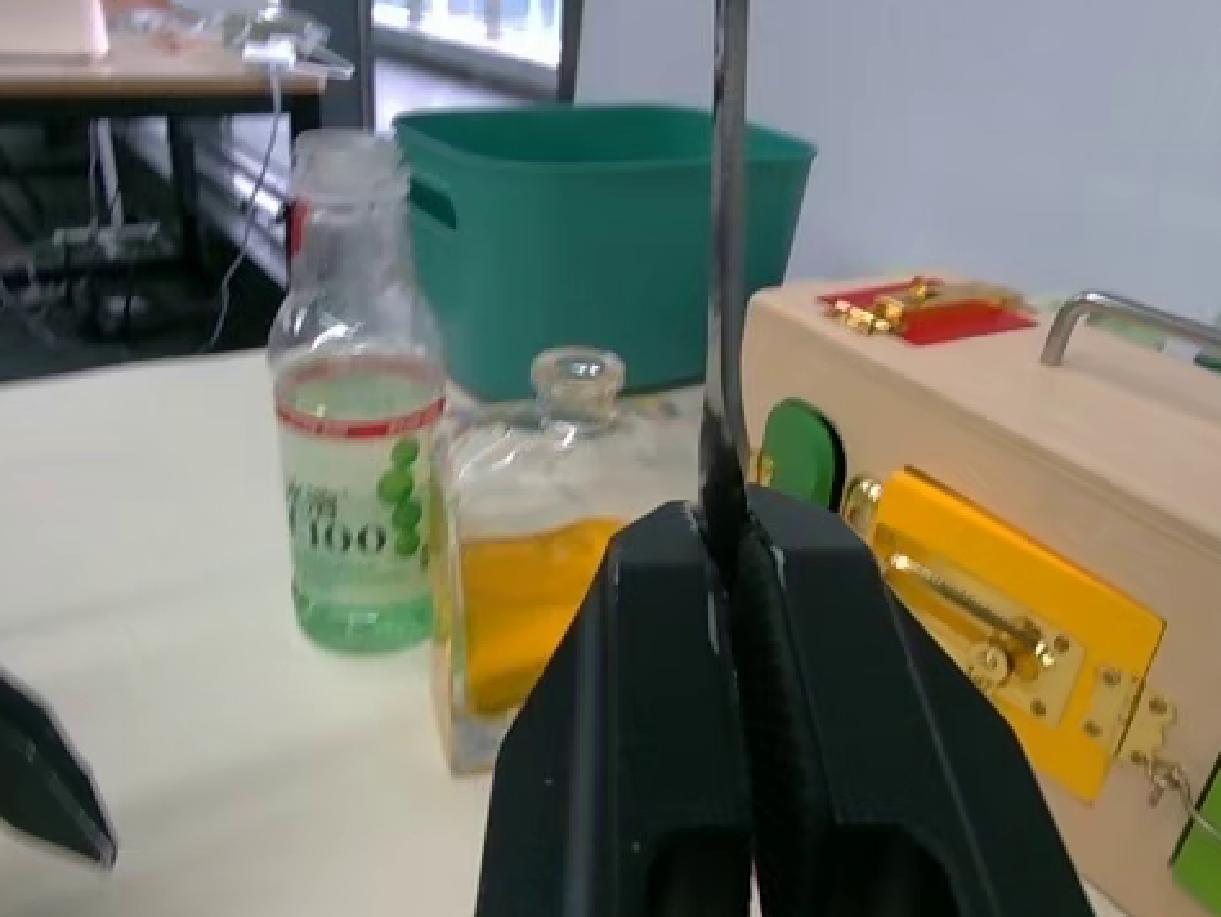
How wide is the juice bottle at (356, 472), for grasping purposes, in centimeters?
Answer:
6.3cm
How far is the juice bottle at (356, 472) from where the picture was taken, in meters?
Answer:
0.369m
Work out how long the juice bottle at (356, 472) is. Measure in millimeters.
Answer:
199mm
